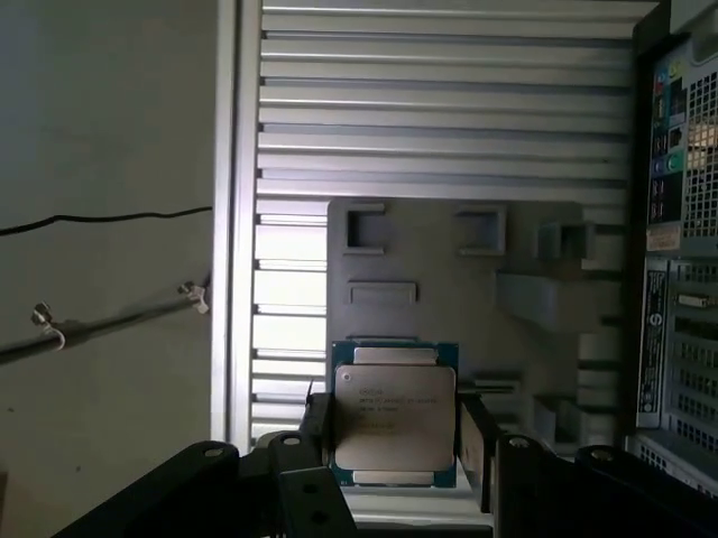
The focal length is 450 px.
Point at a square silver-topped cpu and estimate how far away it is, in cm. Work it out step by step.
Location: (395, 415)
Opposite edges: (394, 365), (394, 471)
Apparent size = 471 - 365 = 106 px
True size ≈ 3.8 cm
Depth = focal length × true size / apparent size = 450 × 3.8 / 106 = 16.1 cm
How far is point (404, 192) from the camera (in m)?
0.38
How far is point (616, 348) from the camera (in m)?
0.38
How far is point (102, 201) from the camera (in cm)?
123.7
